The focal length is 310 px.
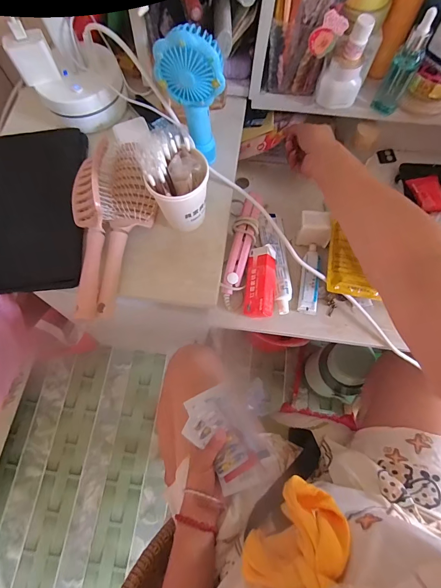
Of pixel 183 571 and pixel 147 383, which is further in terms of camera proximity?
pixel 147 383

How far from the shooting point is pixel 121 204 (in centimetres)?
40.2

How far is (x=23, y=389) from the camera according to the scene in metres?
1.019

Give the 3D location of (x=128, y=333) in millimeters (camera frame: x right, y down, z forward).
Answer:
(-323, 140, 1107)

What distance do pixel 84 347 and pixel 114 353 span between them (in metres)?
0.204

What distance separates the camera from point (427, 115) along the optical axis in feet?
1.532

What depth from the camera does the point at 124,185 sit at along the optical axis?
0.411 m

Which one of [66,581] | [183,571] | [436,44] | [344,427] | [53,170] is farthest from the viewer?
[66,581]

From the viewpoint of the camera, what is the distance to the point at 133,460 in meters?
0.986

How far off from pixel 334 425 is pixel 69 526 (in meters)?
0.876

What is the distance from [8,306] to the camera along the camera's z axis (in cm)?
86.1

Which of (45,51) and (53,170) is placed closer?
(45,51)

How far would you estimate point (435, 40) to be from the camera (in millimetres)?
426

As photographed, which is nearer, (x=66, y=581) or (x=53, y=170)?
(x=53, y=170)

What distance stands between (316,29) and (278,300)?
35.9cm

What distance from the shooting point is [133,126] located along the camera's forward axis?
45.5 centimetres

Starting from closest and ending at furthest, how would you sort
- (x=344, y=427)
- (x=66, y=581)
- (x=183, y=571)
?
(x=183, y=571), (x=344, y=427), (x=66, y=581)

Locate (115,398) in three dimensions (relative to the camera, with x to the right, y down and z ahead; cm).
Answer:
(-35.0, 34.8, 104.4)

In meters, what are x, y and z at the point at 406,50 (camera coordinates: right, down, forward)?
(0.245, -0.320, 0.413)

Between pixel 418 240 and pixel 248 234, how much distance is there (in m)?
0.241

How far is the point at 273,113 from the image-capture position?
0.543m

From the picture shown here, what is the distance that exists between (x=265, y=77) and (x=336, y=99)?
111mm

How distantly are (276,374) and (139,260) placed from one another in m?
0.770
